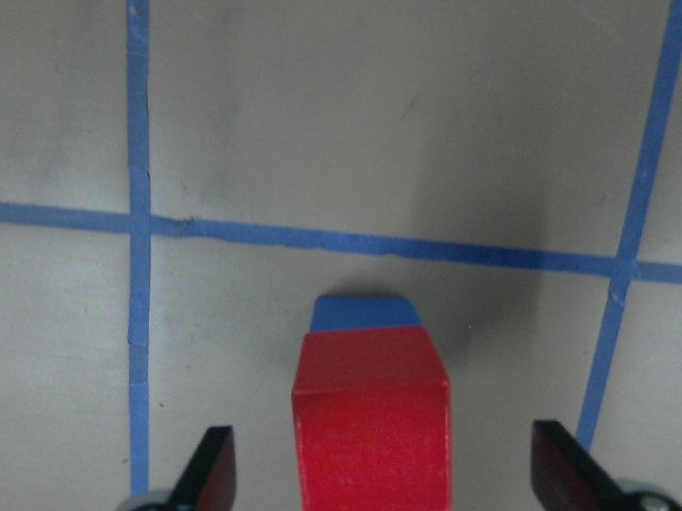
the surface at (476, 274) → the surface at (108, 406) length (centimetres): 20.3
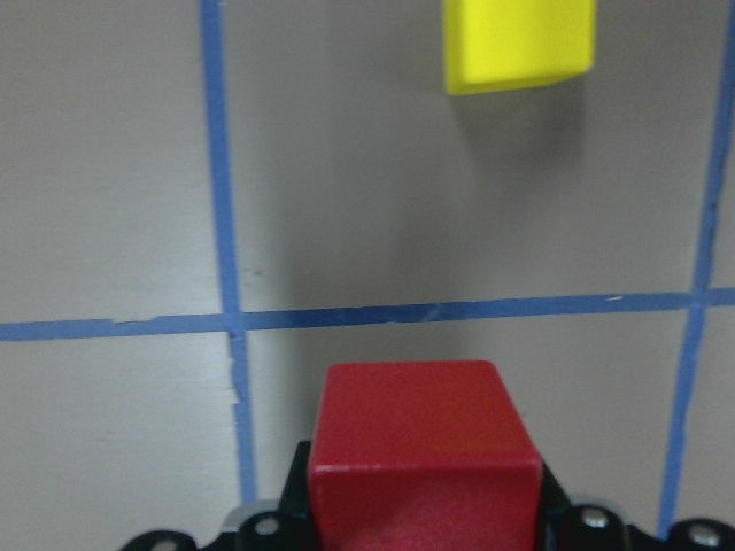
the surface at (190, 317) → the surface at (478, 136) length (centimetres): 16.1
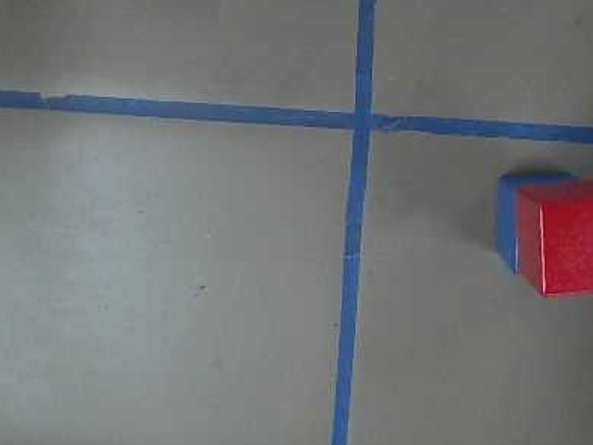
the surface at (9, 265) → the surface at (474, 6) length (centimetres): 32.6
